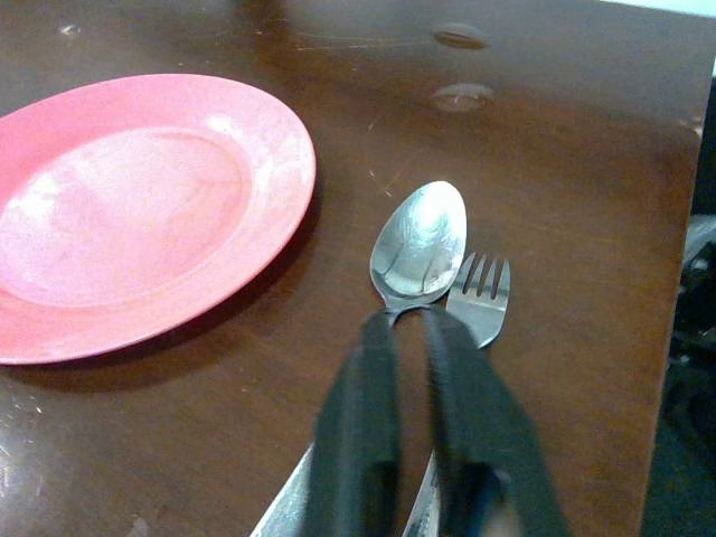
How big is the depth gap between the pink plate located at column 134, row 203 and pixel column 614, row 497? 94 millimetres.
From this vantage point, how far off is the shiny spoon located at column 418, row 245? 179 millimetres.
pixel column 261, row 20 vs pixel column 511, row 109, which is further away Pixel column 261, row 20.
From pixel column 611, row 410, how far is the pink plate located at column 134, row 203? 231 millimetres.
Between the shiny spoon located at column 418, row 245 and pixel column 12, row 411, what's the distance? 164 millimetres.
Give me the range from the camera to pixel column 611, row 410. 154 millimetres.
